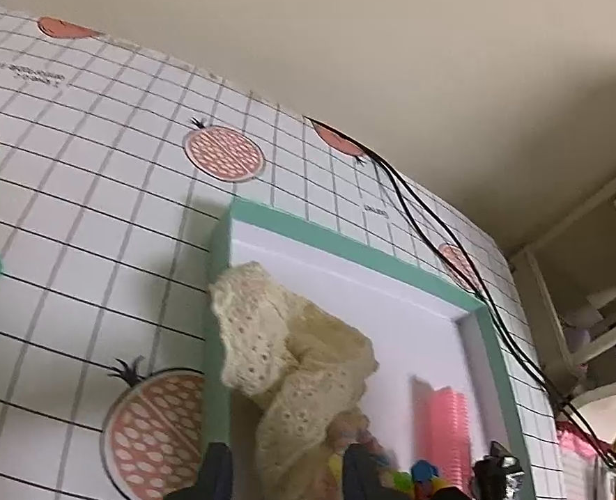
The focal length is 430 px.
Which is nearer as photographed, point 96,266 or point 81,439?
point 81,439

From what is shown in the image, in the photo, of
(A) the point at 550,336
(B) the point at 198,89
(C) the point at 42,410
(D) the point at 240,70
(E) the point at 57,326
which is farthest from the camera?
(A) the point at 550,336

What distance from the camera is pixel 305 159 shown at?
371 mm

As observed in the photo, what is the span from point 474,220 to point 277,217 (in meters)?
0.41

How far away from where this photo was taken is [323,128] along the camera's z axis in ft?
1.41

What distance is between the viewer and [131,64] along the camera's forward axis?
1.073ft

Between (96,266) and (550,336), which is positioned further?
(550,336)

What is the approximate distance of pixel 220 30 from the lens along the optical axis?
380mm

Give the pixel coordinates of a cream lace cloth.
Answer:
(293,355)

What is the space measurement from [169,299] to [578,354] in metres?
0.48

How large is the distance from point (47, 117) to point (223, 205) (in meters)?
0.14

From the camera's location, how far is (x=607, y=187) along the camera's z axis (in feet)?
1.66

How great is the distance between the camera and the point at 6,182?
193 mm

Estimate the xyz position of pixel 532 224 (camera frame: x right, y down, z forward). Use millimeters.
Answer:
(333, -53, 579)

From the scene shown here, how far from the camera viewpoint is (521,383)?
14.50 inches

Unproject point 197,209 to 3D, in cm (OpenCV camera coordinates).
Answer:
(-6.7, -2.7, 25.9)

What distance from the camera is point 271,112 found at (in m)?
0.39

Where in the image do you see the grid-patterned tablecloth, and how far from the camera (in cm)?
(42,258), 18.1 cm

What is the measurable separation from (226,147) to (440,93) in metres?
0.27
